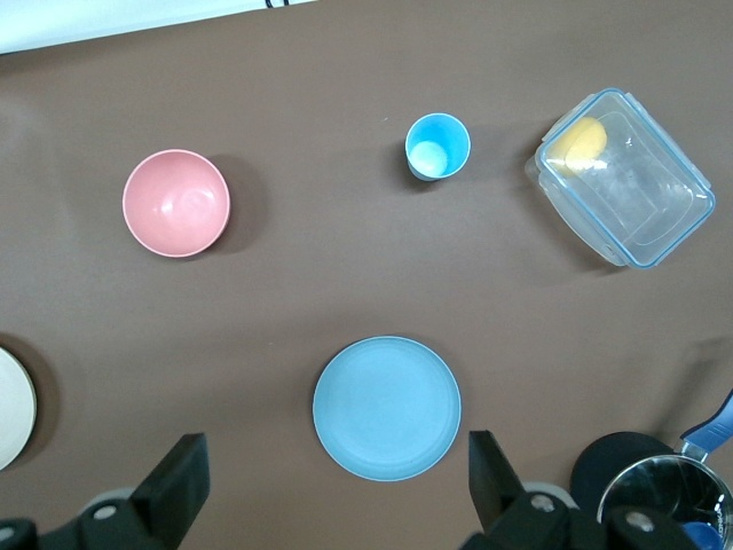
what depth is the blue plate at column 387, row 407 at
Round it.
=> It's about 61 cm away.
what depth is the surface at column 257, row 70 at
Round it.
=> It's about 60 cm away.
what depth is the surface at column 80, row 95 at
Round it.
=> It's about 60 cm away.
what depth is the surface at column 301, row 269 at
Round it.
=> It's about 61 cm away.
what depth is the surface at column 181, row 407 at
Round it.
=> It's about 62 cm away.
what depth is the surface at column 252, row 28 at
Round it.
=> It's about 59 cm away.
